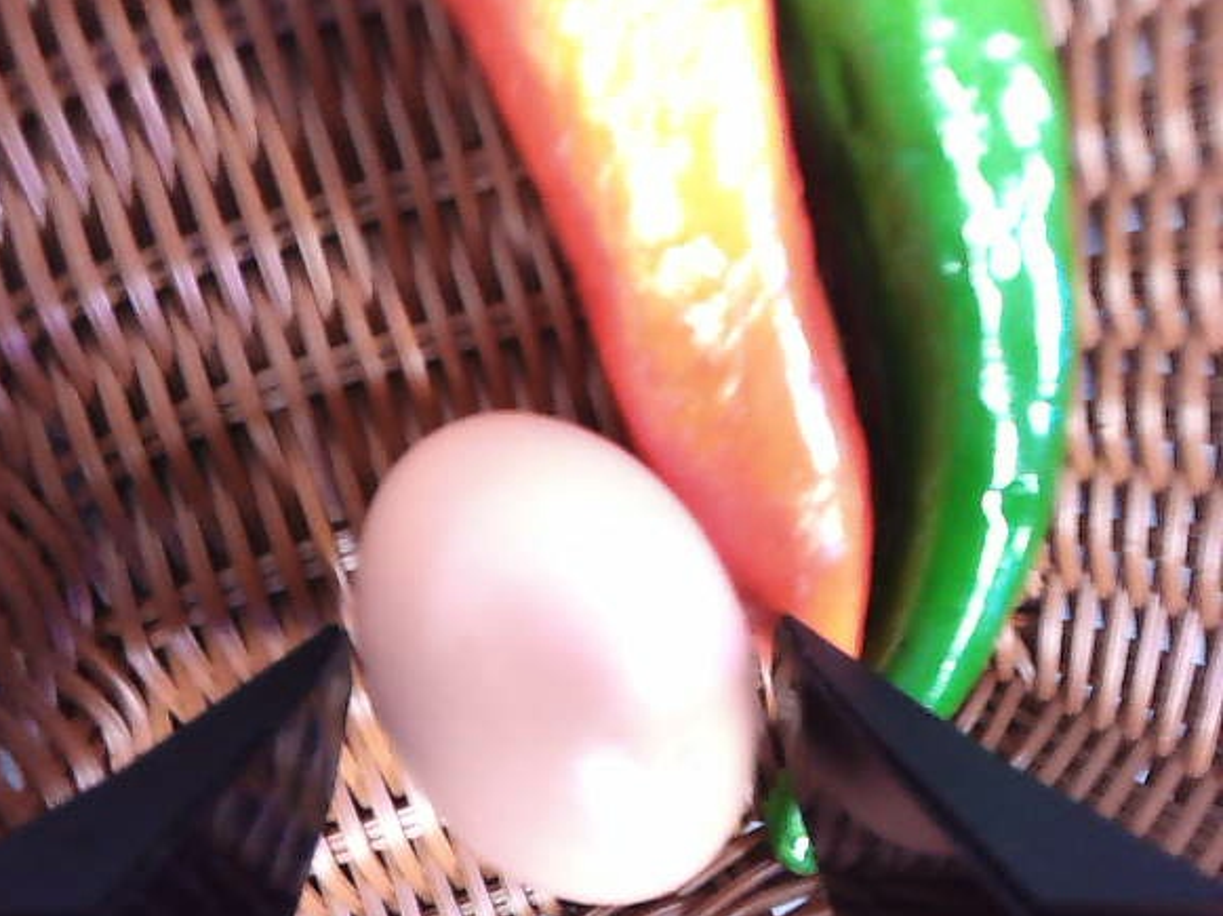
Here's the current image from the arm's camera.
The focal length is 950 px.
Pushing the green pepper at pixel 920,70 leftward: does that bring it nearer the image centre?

Yes.

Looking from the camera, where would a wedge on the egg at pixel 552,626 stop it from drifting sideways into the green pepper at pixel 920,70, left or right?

Right.

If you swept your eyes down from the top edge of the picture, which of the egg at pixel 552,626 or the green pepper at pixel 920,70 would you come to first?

The green pepper.

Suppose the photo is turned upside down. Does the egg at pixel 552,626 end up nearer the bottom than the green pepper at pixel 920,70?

No.

